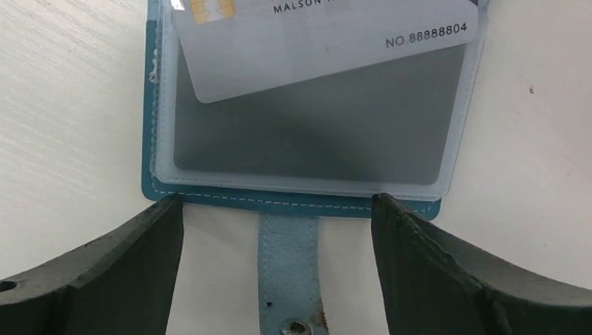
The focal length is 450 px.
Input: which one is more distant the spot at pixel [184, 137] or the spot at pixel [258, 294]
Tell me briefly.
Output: Probably the spot at pixel [258, 294].
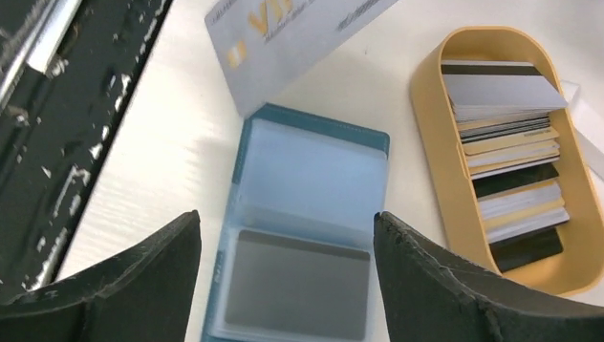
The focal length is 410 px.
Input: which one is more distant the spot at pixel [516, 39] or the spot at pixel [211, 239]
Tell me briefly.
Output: Probably the spot at pixel [516, 39].
